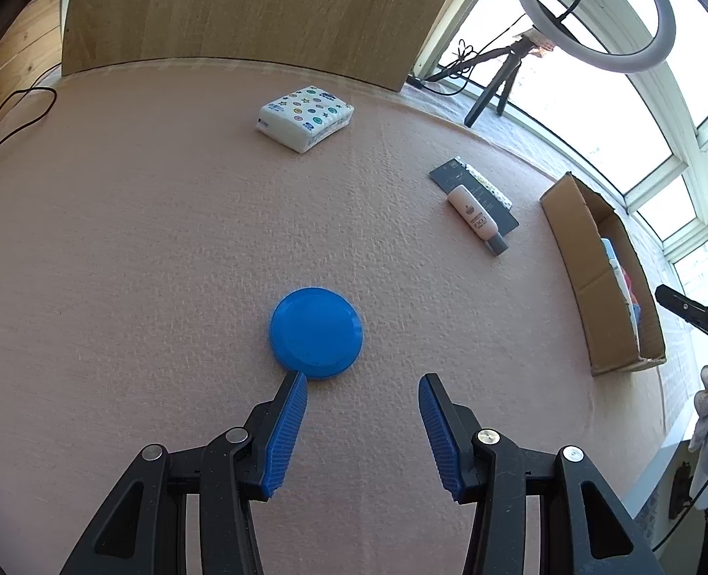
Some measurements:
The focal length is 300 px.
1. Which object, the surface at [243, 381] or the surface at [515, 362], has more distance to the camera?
The surface at [515, 362]
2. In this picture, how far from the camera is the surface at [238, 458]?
68 mm
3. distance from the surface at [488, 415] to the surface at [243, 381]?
158 mm
